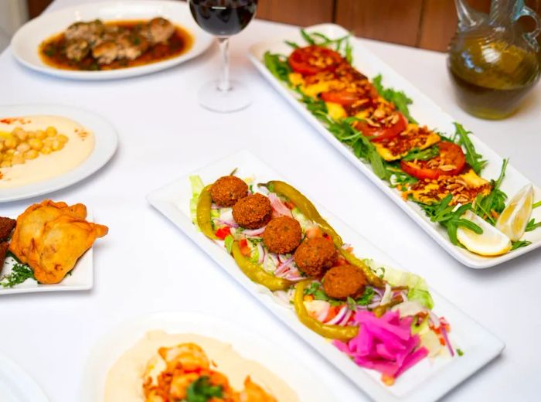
Tell me how far into the scene the tomato slice at (437, 163) sits, measured from the camera. Tell me briefly.
Answer: Approximately 110.3cm.
From the camera's point of view, which is nearer: the falafel ball at (344, 282) or the grilled halloumi slice at (450, 186)? Tell me briefly.
Answer: It looks like the falafel ball is nearer.
Give me the direct distance from the falafel ball at (344, 282) to the lemon wedge at (517, 213). Tell me briefly.
Answer: approx 20.9cm
Depth estimate for the lemon wedge at (517, 213), please. Tell me briefly.
Answer: Maybe 99.7cm.
Camera-to-pickled green chili pepper at (304, 207) range? Tell me briefly.
Answer: 101.7cm.
I'd like the distance from the camera to point (331, 60). Tell me briefly.
Answer: I'd estimate 129.7cm.
How far is point (57, 332) from me, looking through this camera? Tell me briefly.
Answer: I'd say 92.8cm.
Say the depth of point (84, 322). Tell me briefly.
Answer: 93.6cm, roughly.
